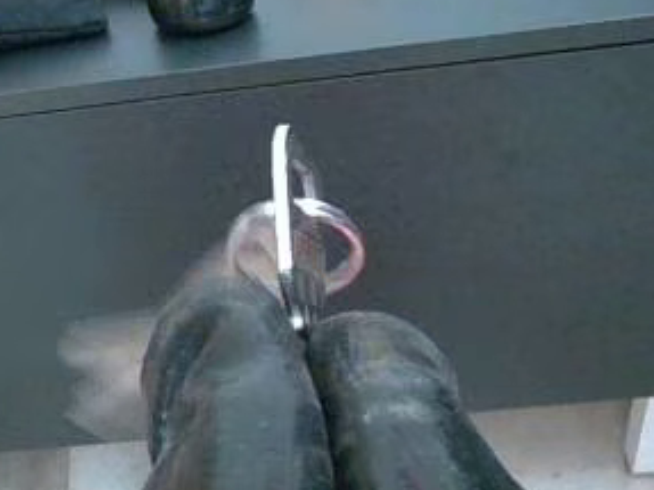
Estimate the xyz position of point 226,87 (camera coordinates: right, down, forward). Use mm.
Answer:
(-66, -102, 605)

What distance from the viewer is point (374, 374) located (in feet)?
0.246

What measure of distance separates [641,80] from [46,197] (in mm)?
408

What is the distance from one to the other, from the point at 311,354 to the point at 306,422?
0.062ft

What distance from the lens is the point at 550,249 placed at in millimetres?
701

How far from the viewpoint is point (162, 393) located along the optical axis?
3.25 inches

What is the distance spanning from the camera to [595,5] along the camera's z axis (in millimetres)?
614

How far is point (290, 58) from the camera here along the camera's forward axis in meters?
0.598

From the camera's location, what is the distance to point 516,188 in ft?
2.185

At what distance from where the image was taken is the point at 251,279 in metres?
0.091

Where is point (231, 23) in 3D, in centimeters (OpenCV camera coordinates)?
(-6.6, -15.0, 63.7)

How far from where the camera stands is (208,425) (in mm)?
64

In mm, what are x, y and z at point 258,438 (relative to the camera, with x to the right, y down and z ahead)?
(-5, 13, 63)

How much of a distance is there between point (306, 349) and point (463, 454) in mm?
23

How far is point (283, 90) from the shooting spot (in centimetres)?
60.8

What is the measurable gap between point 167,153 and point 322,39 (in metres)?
0.128

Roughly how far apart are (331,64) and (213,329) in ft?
1.756

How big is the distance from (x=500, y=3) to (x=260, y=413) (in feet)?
1.973
